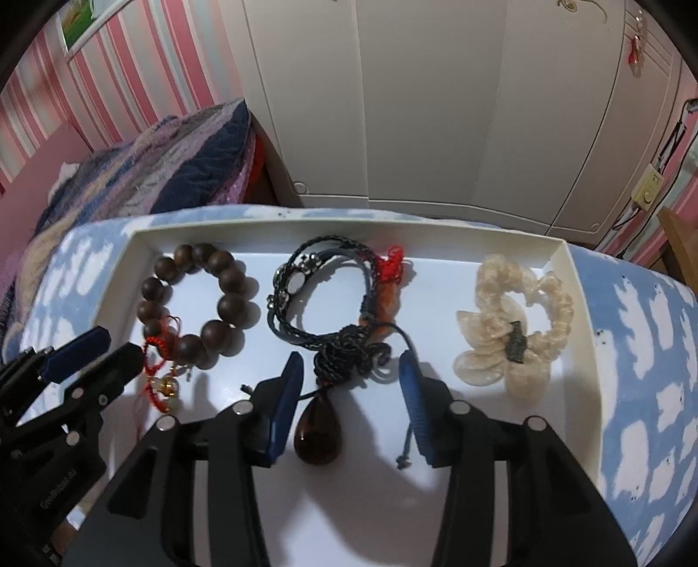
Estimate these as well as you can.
Depth estimate for point (253, 413), please. Say it as you would aloud.
=> Seven centimetres
Do you have the tray in sight?
=> Yes
Is a pendant in the frame?
=> Yes
camera to point (375, 321) distance pls
Say it as you would aloud.
=> Fourteen centimetres
